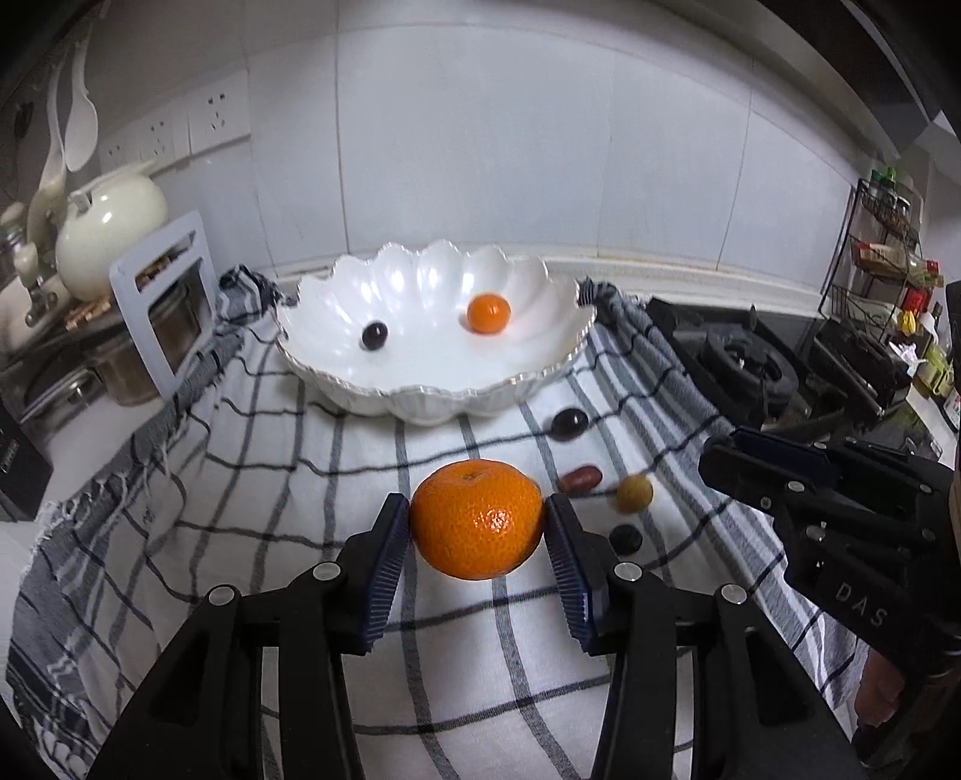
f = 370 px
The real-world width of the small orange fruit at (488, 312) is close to 43 millimeters.
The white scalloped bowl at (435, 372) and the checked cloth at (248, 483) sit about 190 millimeters from each other.
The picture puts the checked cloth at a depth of 241 millimeters.
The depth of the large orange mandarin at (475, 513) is 107 millimeters.
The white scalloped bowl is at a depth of 334 millimeters.
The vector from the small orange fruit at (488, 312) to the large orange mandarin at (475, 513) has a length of 287 millimeters.
